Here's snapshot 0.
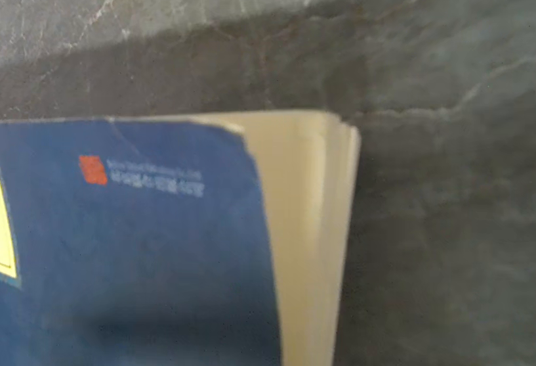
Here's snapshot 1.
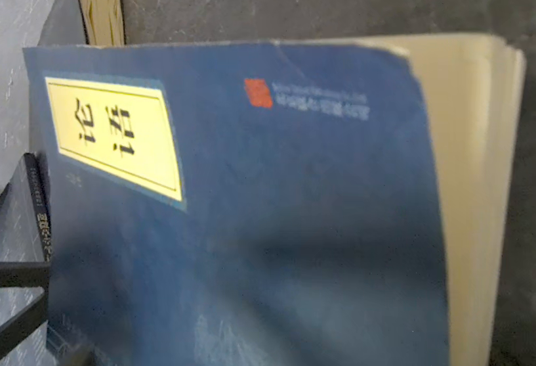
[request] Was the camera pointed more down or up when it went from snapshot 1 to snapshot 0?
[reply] Up.
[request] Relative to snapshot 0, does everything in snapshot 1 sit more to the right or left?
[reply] Right.
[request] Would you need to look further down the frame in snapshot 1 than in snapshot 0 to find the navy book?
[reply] No.
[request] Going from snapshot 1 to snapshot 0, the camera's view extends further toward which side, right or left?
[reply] Right.
